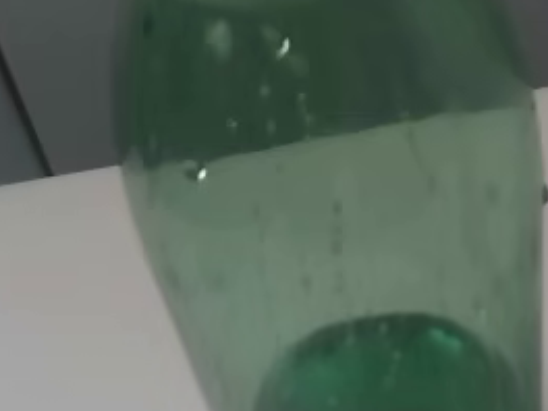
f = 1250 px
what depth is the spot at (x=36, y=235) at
40.6cm

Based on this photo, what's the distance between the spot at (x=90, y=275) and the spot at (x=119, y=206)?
3.2cm

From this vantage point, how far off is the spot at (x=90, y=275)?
38.9cm

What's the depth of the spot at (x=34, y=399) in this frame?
35.5cm

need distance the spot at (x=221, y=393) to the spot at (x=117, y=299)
18.6cm

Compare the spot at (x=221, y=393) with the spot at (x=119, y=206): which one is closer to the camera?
The spot at (x=221, y=393)

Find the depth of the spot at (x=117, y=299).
37.9cm

